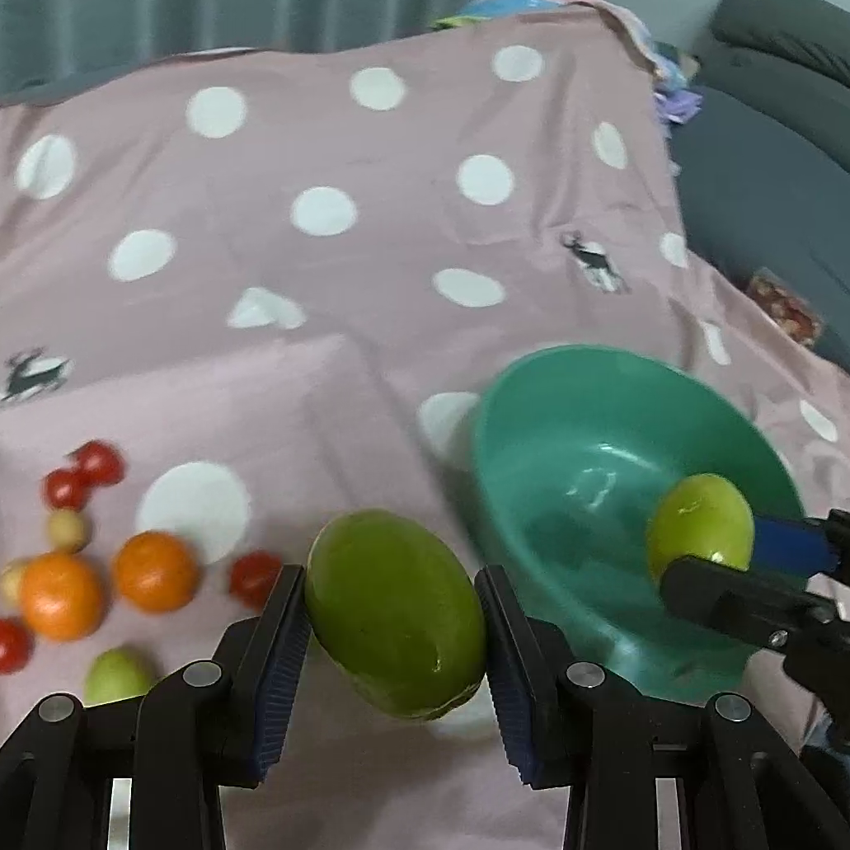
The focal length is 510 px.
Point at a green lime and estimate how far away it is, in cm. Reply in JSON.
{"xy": [392, 599], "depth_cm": 9.1}
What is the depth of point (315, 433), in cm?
30.9
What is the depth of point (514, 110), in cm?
52.7
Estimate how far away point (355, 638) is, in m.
0.090
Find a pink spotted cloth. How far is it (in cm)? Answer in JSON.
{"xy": [268, 272], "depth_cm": 44.3}
